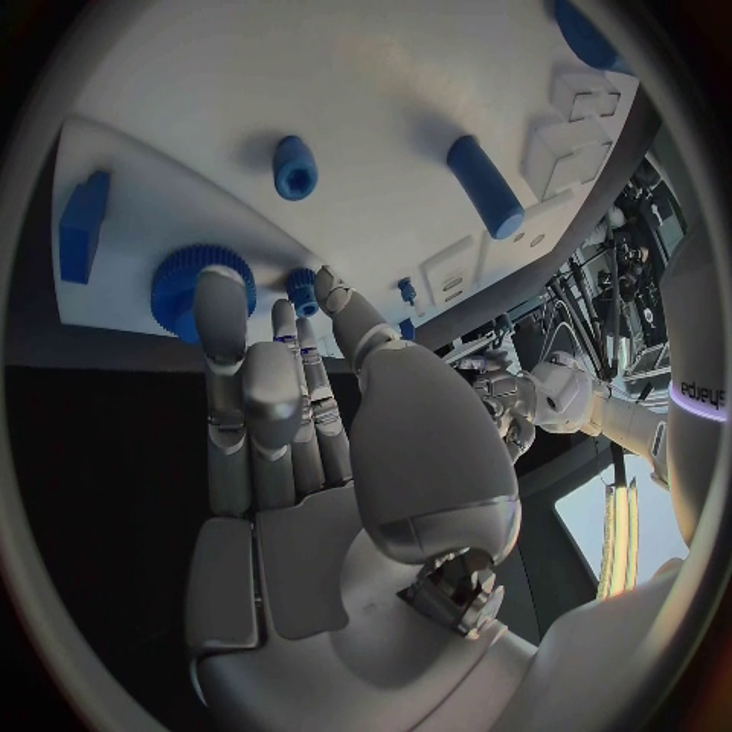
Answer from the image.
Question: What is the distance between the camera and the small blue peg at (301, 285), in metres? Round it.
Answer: 0.12

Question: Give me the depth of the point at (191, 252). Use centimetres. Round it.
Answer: 7

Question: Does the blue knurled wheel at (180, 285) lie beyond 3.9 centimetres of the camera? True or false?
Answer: True

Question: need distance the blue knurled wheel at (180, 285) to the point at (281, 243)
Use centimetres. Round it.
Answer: 5

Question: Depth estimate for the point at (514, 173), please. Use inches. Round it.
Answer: 4

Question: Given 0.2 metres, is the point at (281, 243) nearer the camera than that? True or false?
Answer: True

